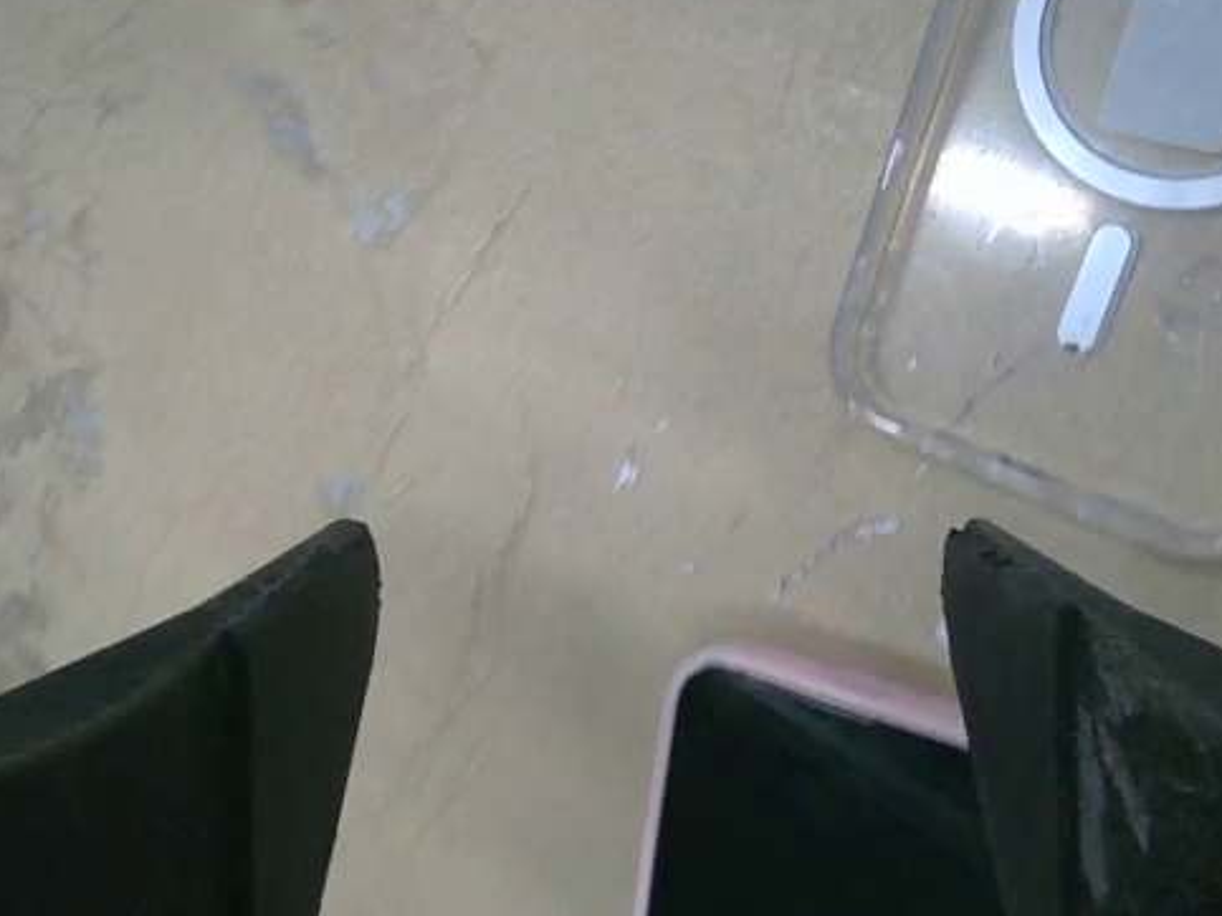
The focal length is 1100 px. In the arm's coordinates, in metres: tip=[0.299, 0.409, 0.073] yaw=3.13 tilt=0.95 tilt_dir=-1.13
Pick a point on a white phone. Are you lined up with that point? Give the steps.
White phone: at (820, 912)
Where the gripper would land, going straight down: (843, 491)
Error right in the image ≈ 0.000 m
Error up in the image ≈ -0.077 m
Image right, in the arm's axes = (cos(yaw), sin(yaw)) = (cos(3.13), sin(3.13)) = (-1.000, 0.012)
Image up, in the arm's axes = (-sin(yaw), cos(yaw)) = (-0.012, -1.000)
Move = error right × image right + error up × image up = 0.000 × (-1.000, 0.012) + (-0.077) × (-0.012, -1.000) = (0.001, 0.077) m
New position = tip + move = (0.299, 0.409) + (0.001, 0.077) = (0.300, 0.486) m
Length of the move = √(0.001² + 0.077²) = 0.077 m
Lined up (within 0.02 m)? 0.077 ≥ 0.02, so no
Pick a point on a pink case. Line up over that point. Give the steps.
Pink case: at (886, 702)
Where the gripper would land, going straight down: (843, 491)
Error right in the image ≈ 0.012 m
Error up in the image ≈ -0.035 m
Image right, in the arm's axes = (cos(yaw), sin(yaw)) = (cos(3.13), sin(3.13)) = (-1.000, 0.012)
Image up, in the arm's axes = (-sin(yaw), cos(yaw)) = (-0.012, -1.000)
Move = error right × image right + error up × image up = 0.012 × (-1.000, 0.012) + (-0.035) × (-0.012, -1.000) = (-0.012, 0.035) m
New position = tip + move = (0.299, 0.409) + (-0.012, 0.035) = (0.287, 0.444) m
Length of the move = √((-0.012)² + 0.035²) = 0.037 m
Lined up before the move (within 0.02 m)? 0.037 ≥ 0.02, so no
